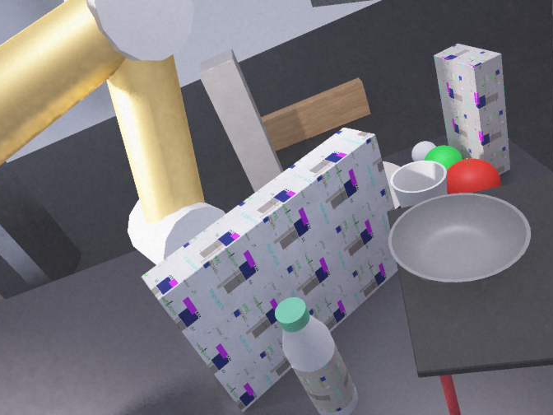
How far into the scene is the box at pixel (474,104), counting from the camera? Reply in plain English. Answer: Seen from the camera, the box at pixel (474,104) lies at a depth of 610 mm.
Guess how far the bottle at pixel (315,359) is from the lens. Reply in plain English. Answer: The z-distance from the camera to the bottle at pixel (315,359) is 406 mm.
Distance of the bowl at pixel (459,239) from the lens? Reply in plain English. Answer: The camera sees the bowl at pixel (459,239) at a depth of 426 mm.
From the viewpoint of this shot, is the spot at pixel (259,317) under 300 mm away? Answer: No.
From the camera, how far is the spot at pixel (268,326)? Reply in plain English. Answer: The estimated depth of the spot at pixel (268,326) from the camera is 489 mm.
